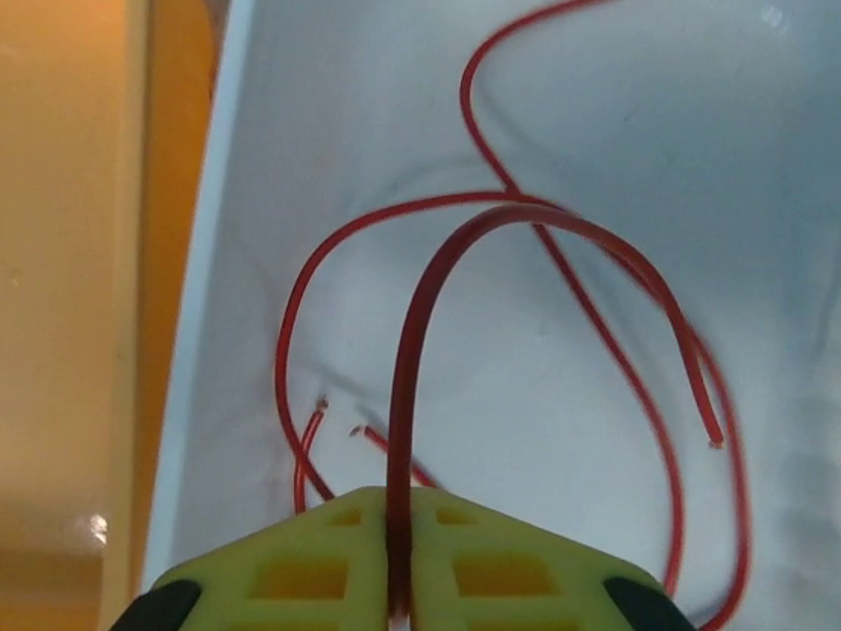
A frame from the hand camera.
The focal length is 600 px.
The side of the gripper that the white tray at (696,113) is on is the right.
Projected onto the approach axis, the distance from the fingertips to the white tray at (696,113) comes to 11.2 centimeters.
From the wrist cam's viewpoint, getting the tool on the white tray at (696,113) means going up.
